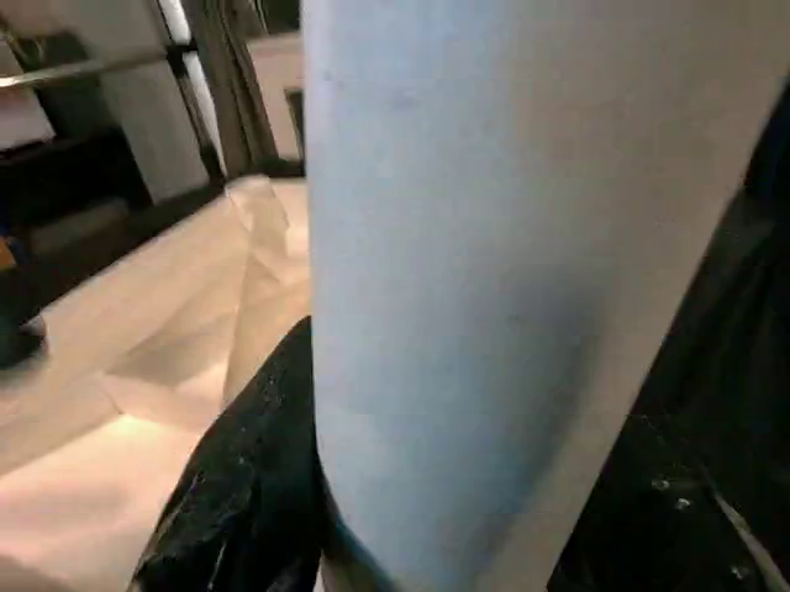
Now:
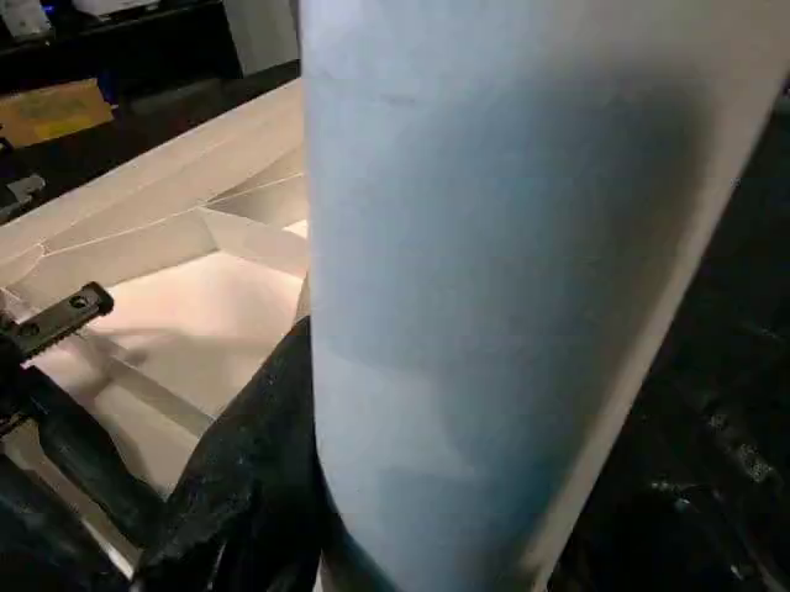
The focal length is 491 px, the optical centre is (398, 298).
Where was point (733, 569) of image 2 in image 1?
on the gripper
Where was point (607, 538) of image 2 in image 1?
on the gripper
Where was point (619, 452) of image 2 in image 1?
on the gripper
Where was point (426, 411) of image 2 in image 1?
out of view
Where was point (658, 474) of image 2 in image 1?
on the gripper
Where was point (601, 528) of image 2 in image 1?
on the gripper
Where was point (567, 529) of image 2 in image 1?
on the gripper
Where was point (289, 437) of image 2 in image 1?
on the gripper
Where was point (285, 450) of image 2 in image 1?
on the gripper
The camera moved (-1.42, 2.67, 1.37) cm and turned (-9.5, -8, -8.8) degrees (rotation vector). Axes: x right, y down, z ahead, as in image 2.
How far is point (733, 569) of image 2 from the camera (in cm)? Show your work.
Same point in image 1: it moves with the camera, so can't triangulate
Depth: about 5.5 cm
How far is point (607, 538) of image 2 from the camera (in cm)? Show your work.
Same point in image 1: it moves with the camera, so can't triangulate
Depth: about 6.7 cm
